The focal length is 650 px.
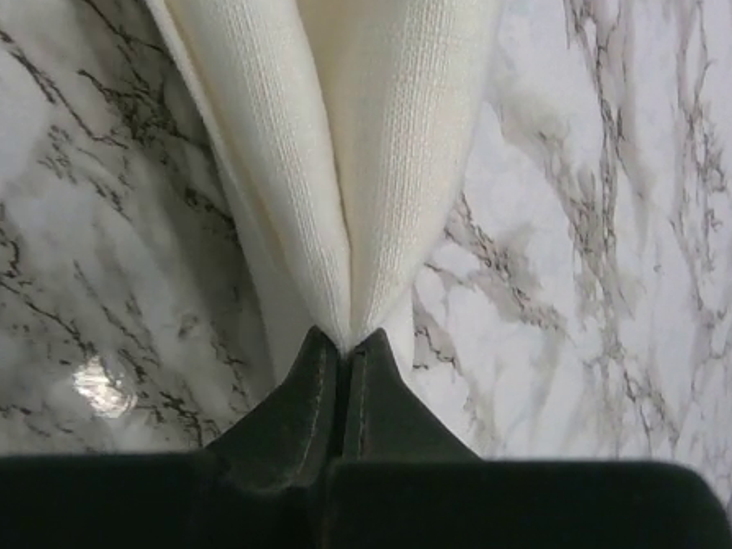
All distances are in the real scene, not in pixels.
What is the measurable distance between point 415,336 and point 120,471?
0.20m

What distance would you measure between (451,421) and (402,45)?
17.1 cm

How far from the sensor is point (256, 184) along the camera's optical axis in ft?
0.42

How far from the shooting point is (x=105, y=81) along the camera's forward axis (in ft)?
0.47

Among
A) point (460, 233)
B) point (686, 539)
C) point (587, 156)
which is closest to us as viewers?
point (686, 539)

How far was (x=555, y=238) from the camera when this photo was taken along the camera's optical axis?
0.950ft

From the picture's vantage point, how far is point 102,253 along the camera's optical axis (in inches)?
5.98

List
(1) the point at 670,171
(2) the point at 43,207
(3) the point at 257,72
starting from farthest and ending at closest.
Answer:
(1) the point at 670,171 → (2) the point at 43,207 → (3) the point at 257,72

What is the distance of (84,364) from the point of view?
154 mm

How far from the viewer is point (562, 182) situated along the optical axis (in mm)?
284

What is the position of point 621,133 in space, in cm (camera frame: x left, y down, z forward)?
(-12.7, -7.0, 31.4)

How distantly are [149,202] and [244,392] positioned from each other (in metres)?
0.06

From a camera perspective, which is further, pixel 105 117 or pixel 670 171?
pixel 670 171

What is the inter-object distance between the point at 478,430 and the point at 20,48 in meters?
0.22

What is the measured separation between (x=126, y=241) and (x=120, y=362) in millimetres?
30

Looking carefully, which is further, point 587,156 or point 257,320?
point 587,156

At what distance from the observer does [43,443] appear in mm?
151

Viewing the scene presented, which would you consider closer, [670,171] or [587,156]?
[587,156]

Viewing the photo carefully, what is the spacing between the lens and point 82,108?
0.14m

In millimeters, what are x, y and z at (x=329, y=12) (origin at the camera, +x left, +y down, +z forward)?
(8, -56, 136)

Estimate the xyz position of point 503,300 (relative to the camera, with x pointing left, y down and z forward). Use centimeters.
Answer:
(-5.8, 1.1, 26.9)

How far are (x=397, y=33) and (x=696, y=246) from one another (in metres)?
0.35

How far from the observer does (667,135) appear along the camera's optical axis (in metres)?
0.35
